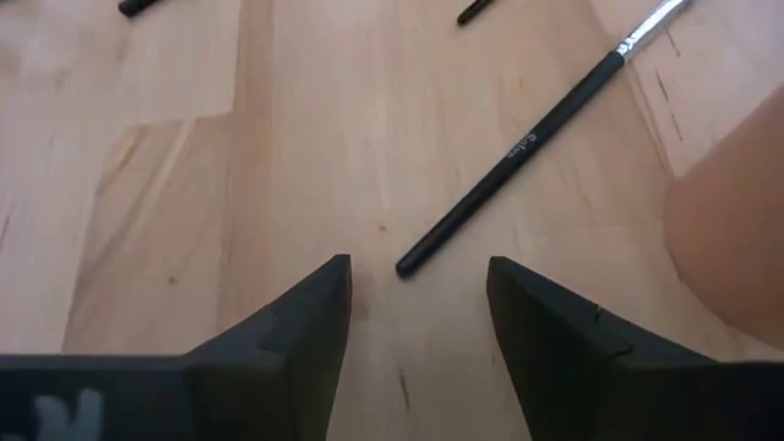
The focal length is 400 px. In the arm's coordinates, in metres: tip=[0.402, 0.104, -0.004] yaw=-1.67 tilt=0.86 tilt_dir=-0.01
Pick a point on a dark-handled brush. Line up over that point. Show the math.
Dark-handled brush: at (527, 136)
Going straight down, the gripper lands at: (427, 294)
Error right in the picture: about 0.034 m
Error up in the picture: about 0.050 m
Picture right, in the arm's axes = (cos(yaw), sin(yaw)) = (cos(-1.67), sin(-1.67)) = (-0.099, -0.995)
Picture up, in the arm's axes = (-sin(yaw), cos(yaw)) = (0.995, -0.099)
Move = error right * picture right + error up * picture up = 0.034 * (-0.099, -0.995) + 0.050 * (0.995, -0.099) = (0.046, -0.039) m
Target = tip + move = (0.402, 0.104) + (0.046, -0.039) = (0.448, 0.065) m
Distance to move = sqrt(0.046^2 + (-0.039)^2) = 0.060 m
Lined up before moving (within 0.02 m)? 0.060 >= 0.02, so no
